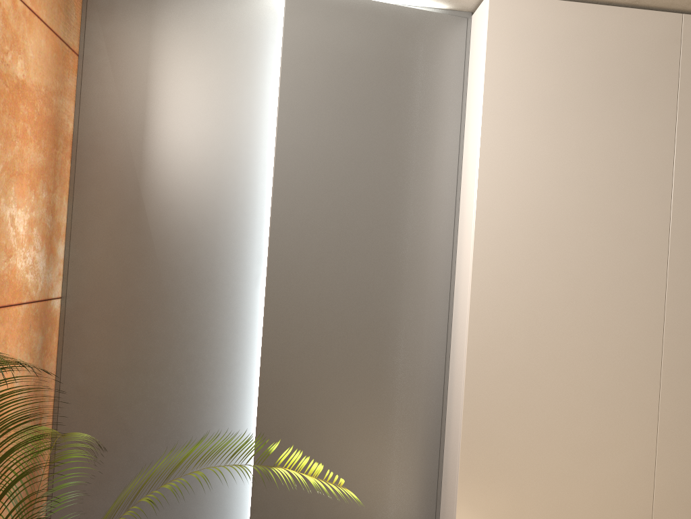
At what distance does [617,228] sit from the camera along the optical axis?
237 cm

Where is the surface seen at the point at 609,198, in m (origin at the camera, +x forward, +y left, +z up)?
(2.37, -1.04, 0.24)

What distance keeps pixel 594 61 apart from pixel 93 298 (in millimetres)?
2207

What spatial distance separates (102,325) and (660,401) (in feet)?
7.37

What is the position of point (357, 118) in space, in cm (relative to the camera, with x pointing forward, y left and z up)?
(242, -5, 57)

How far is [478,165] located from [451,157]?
0.23 meters

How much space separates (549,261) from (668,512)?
1.11 m

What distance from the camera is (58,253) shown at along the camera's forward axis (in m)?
2.33

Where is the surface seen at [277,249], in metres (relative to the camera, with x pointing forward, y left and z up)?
(2.34, 0.27, 0.04)

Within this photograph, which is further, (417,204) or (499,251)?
(417,204)

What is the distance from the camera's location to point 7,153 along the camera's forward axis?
1873mm

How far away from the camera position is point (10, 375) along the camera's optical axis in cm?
199

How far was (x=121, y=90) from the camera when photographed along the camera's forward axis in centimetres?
241

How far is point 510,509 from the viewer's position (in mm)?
2329

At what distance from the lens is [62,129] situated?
2290 mm

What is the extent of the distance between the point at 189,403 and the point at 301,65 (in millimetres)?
1424

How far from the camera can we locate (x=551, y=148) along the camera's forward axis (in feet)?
7.70

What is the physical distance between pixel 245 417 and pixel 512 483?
42.9 inches

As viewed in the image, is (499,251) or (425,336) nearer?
(499,251)

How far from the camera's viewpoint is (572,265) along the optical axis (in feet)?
7.72
